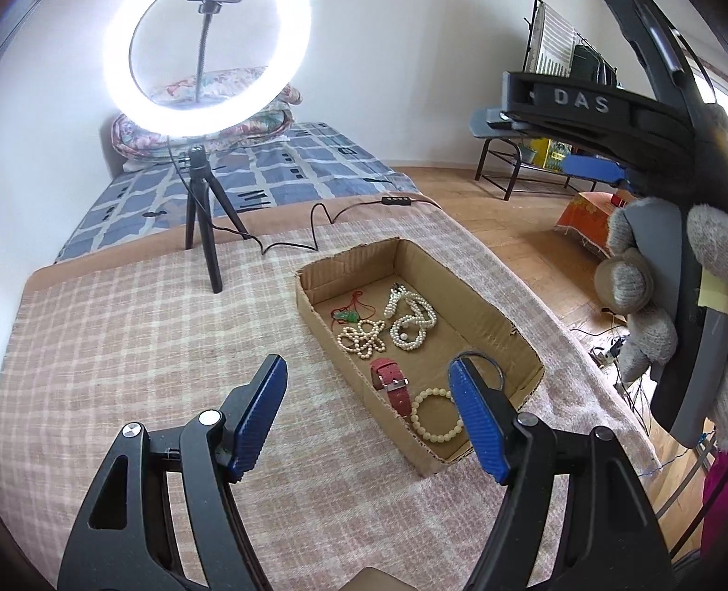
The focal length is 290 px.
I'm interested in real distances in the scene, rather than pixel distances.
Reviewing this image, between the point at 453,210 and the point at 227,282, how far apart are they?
129.0 centimetres

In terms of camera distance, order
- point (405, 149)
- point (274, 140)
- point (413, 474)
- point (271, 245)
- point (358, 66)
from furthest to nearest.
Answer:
point (405, 149)
point (358, 66)
point (274, 140)
point (271, 245)
point (413, 474)

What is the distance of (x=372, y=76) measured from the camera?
4.307 ft

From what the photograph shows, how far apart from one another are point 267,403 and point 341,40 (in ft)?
5.663

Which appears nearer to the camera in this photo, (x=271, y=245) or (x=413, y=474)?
(x=413, y=474)

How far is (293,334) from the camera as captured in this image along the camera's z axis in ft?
1.095

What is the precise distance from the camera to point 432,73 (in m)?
1.389

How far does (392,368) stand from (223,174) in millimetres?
773

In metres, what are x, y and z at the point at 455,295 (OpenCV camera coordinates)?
(0.115, 0.000, 0.351)

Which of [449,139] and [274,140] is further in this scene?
[449,139]

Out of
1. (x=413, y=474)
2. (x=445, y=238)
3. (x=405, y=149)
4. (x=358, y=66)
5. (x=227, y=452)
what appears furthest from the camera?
(x=405, y=149)

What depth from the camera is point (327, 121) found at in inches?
56.26

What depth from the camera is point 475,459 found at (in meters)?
0.241

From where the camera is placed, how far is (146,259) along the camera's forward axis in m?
0.396

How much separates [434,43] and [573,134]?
191.4cm

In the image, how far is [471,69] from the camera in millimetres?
1415

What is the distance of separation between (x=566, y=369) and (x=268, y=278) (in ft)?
1.467

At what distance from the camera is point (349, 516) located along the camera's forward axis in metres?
0.197

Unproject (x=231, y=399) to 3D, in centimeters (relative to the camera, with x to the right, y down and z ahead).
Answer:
(-4.4, 3.5, 8.4)

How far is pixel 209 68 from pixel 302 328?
148.4cm

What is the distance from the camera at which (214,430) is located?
6.9 cm

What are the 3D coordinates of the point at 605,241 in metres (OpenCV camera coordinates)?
(1.317, -0.282, 1.140)

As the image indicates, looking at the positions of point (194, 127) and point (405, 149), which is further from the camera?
point (405, 149)
